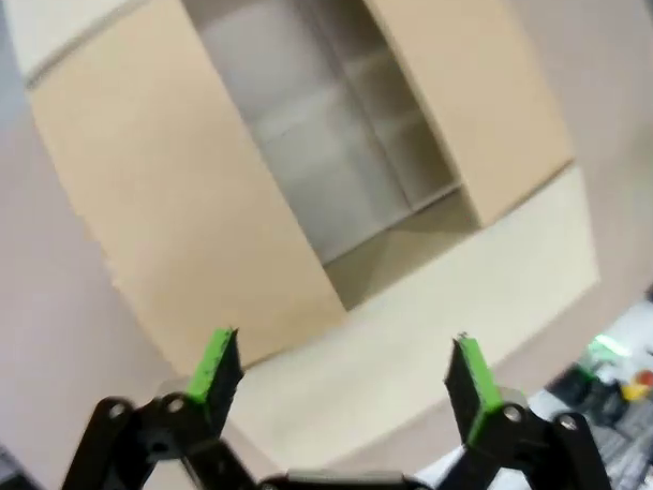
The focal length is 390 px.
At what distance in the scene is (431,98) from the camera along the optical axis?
0.740 feet

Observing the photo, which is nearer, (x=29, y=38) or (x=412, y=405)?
(x=29, y=38)

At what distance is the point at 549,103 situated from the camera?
0.854 feet

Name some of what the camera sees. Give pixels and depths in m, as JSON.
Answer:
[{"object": "box", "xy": [196, 220], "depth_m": 0.220}]

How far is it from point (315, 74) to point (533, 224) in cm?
22.3

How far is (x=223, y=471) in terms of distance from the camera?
75 millimetres

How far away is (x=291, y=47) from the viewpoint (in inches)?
12.34

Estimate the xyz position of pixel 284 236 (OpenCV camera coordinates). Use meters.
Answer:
(-0.024, -0.005, 0.226)

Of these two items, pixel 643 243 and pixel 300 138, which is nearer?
pixel 300 138

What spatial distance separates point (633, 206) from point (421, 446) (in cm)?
44.2

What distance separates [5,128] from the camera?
0.898 feet

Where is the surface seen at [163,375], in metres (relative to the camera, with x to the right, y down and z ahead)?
(-0.164, 0.132, 0.353)

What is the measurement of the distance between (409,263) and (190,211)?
0.155m

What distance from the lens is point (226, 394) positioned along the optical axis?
12.3 cm

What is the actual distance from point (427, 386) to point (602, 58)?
0.469 meters

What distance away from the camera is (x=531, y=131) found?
25.5cm

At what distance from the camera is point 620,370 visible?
23.19 inches

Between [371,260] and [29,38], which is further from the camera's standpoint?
[371,260]
